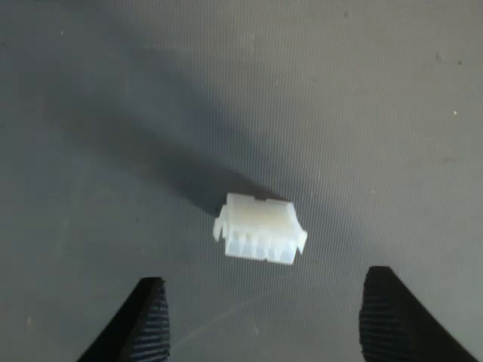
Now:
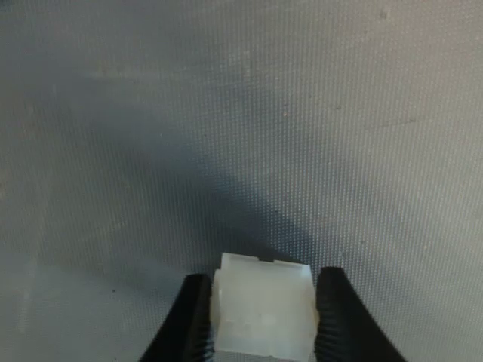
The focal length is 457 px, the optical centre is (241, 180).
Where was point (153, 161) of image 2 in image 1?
[179, 113]
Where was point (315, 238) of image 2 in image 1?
[294, 180]
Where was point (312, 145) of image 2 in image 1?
[295, 107]
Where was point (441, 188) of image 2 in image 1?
[385, 143]
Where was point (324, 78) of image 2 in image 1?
[306, 57]
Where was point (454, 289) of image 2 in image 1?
[394, 225]
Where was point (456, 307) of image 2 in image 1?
[395, 239]
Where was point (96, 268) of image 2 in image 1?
[126, 200]
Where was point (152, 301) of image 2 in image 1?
[167, 229]
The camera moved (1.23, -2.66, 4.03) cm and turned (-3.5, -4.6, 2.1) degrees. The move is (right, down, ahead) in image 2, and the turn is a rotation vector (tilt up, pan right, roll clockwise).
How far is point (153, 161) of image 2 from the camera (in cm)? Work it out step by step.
Match in image 1: (179, 113)
Lens distortion: small
Corrected for the turn = (179, 113) rotated by (3.5, 4.6, -2.1) degrees = (213, 86)
Disparity in y = 86 − 161 = -75 px
Pixels from centre = 86 − 180 = -94 px
Depth = (focal length × move down − pixels from centre × move ahead) ÷ disparity = (457 × (-2.66) − (-94) × 4.03) ÷ (-75) = (-1215.62 − (-378.82)) ÷ (-75) = -836.8 ÷ (-75) = 11.2 cm
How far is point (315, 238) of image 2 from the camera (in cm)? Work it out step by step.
Match in image 1: (294, 180)
Lens distortion: small
Corrected for the turn = (294, 180) rotated by (3.5, 4.6, -2.1) degrees = (331, 149)
Disparity in y = 149 − 238 = -89 px
Pixels from centre = 149 − 180 = -31 px
Depth = (focal length × move down − pixels from centre × move ahead) ÷ disparity = (457 × (-2.66) − (-31) × 4.03) ÷ (-89) = (-1215.62 − (-124.93)) ÷ (-89) = -1090.69 ÷ (-89) = 12.3 cm
